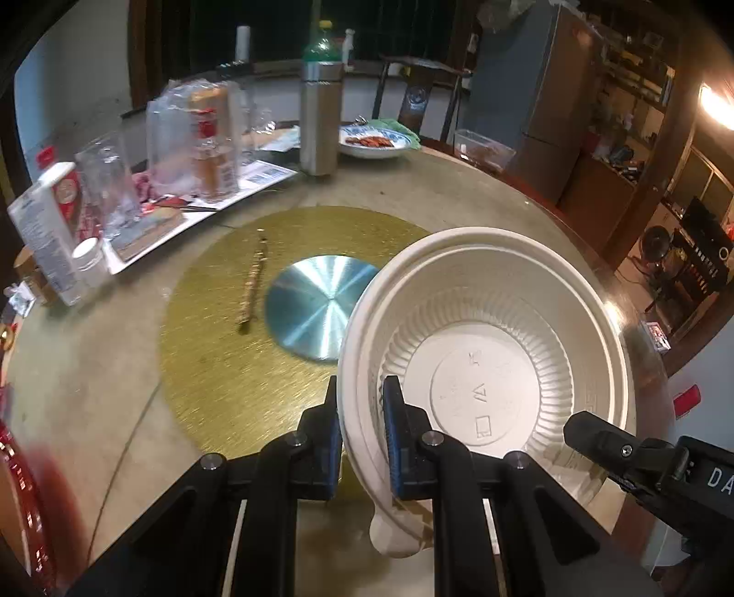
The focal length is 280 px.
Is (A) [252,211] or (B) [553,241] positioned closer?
(A) [252,211]

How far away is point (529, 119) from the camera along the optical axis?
91.3 centimetres

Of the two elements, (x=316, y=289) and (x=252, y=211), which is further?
(x=252, y=211)

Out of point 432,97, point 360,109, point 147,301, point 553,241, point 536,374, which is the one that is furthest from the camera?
point 360,109

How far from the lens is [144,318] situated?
0.778 feet

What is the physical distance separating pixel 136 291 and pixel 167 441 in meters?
0.19

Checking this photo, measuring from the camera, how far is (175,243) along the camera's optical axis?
312mm

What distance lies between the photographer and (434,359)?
5.73 inches

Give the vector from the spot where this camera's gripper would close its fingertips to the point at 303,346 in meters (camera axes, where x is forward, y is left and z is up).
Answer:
(0.086, 0.047, 0.007)

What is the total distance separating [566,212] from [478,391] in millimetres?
2003

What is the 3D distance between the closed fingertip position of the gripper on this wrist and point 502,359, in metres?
0.08

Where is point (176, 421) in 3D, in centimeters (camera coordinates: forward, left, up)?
(18.3, 15.5, -9.1)

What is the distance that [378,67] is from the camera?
1.06m

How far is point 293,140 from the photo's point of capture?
1.514 ft

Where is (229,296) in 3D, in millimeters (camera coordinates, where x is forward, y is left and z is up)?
(242, 125, 13)

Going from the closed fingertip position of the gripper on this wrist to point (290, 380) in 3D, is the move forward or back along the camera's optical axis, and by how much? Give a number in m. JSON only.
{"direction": "forward", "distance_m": 0.071}

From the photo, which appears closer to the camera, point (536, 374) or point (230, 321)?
point (536, 374)

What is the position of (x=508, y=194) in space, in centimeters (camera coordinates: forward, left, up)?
(50.3, -30.4, 24.3)

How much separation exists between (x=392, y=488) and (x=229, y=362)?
17.5cm

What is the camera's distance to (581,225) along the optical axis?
139.6 centimetres

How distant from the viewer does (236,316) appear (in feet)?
0.76

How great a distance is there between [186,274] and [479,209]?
449mm

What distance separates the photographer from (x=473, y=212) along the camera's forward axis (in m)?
0.42

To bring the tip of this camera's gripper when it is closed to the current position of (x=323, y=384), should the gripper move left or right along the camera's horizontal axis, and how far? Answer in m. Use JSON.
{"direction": "left", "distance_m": 0.030}

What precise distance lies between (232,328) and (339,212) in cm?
19.9

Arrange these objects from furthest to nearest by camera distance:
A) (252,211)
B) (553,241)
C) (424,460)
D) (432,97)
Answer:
(432,97)
(553,241)
(252,211)
(424,460)

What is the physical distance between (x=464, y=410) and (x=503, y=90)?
5.178 ft
